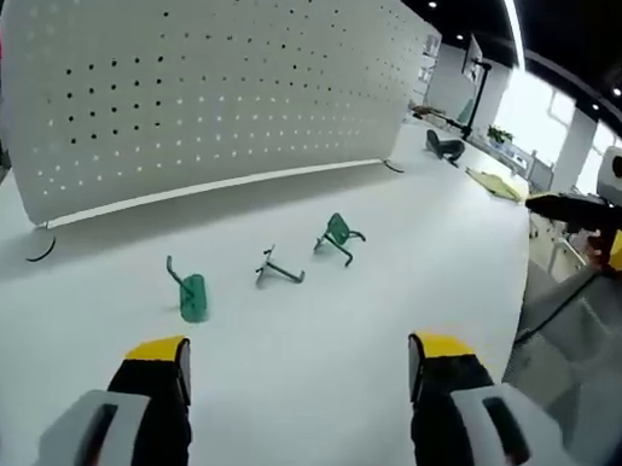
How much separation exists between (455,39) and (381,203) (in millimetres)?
5929

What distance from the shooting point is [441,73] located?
399.6cm

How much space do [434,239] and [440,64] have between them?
559.9cm

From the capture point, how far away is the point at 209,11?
0.582 feet

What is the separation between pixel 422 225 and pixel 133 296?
40.4cm

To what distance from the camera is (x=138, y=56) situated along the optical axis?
0.538 feet

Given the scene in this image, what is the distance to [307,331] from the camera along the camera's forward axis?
0.204 metres

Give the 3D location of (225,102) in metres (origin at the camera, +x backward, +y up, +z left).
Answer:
(-0.267, 0.158, 0.102)

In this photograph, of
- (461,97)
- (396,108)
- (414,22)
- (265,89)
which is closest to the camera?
(265,89)

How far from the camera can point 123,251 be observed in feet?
0.688

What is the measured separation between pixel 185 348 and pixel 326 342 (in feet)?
0.428

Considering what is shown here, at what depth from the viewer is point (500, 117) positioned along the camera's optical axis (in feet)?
12.183

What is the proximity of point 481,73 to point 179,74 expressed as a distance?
267.4cm

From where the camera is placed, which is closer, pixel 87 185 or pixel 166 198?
pixel 87 185

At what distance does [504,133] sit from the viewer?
2.839 metres

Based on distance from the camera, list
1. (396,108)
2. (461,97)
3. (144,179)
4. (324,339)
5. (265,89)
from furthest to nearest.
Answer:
(461,97) → (396,108) → (265,89) → (144,179) → (324,339)

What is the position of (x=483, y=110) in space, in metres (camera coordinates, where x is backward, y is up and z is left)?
(-3.906, 2.425, -3.602)

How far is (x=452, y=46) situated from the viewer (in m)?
3.727

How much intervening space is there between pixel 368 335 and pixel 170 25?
35.9 centimetres

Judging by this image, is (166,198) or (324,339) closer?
(324,339)

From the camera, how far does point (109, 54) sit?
0.141 meters

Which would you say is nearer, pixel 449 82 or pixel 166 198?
pixel 166 198

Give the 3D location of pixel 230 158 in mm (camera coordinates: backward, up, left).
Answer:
(-325, 101, 110)
